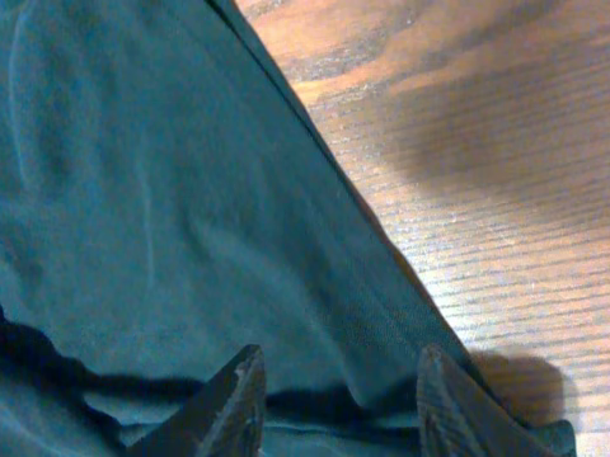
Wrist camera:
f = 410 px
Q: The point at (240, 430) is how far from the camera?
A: 75 mm
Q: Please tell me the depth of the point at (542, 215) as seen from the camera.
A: 153 mm
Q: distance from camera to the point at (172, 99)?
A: 200 mm
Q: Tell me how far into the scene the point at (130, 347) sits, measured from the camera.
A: 222 mm
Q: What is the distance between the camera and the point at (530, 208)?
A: 155 mm
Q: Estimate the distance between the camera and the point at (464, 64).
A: 157 mm
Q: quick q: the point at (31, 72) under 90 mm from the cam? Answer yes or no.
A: no
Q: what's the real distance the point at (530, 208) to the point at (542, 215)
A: 5 mm
